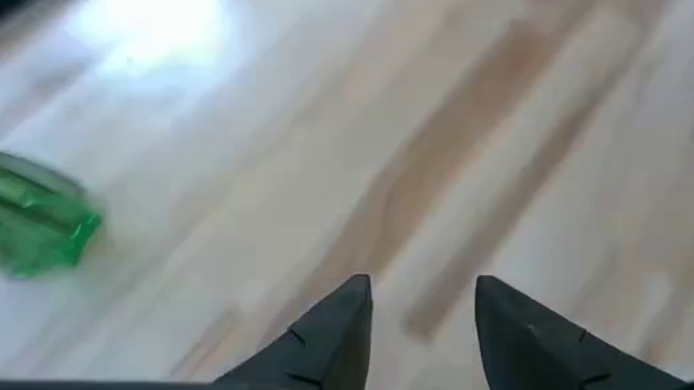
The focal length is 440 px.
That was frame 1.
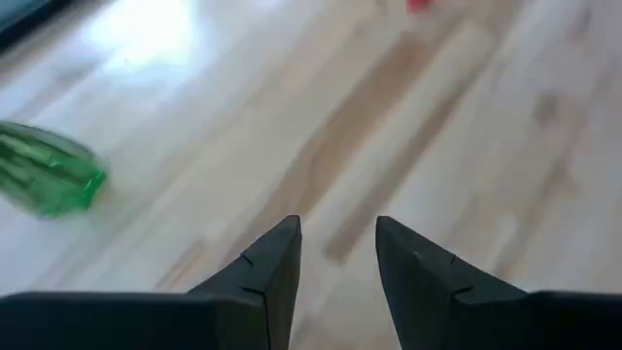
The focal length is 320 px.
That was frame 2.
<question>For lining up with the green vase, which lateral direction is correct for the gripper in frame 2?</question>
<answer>left</answer>
